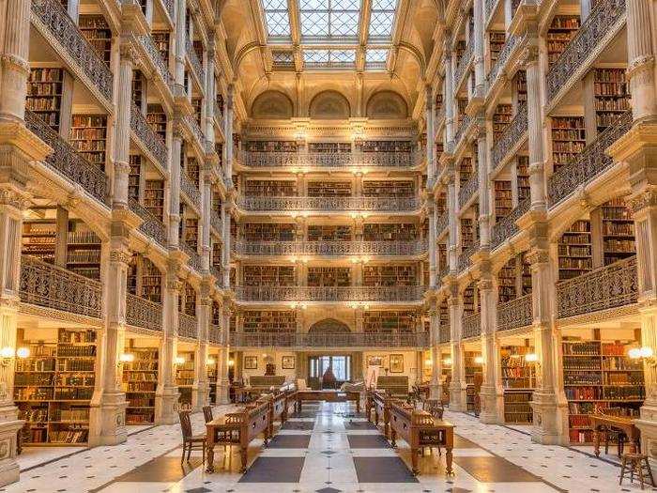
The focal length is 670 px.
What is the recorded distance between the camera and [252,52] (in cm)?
2730

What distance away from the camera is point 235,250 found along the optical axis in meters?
28.0

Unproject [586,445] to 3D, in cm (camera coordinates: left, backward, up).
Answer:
(-447, -1156, -345)

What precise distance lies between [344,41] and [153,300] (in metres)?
14.9

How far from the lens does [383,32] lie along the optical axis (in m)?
26.6

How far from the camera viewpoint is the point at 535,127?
510 inches

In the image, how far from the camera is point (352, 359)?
28.4 m

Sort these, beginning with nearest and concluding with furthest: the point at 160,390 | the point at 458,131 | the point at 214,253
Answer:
1. the point at 160,390
2. the point at 458,131
3. the point at 214,253

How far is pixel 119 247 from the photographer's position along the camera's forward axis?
1250 centimetres

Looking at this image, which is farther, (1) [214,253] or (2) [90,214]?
(1) [214,253]

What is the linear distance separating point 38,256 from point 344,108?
2018 centimetres

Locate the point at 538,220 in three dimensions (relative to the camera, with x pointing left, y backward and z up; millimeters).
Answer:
(-3892, -12367, 488)

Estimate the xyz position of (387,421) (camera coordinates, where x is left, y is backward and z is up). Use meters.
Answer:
(-1.11, -12.62, -3.30)

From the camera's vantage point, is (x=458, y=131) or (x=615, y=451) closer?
(x=615, y=451)

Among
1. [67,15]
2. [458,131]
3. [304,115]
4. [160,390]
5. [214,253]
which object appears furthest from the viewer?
[304,115]

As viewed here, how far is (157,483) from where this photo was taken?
320 inches

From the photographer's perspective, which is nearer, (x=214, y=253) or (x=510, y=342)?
(x=510, y=342)

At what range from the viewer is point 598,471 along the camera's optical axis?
28.7ft

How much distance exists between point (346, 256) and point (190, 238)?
8.66 m

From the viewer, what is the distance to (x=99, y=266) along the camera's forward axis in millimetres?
12789

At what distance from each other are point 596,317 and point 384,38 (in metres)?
19.2

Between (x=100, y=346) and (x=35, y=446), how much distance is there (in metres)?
1.94

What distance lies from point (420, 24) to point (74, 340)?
18.0m
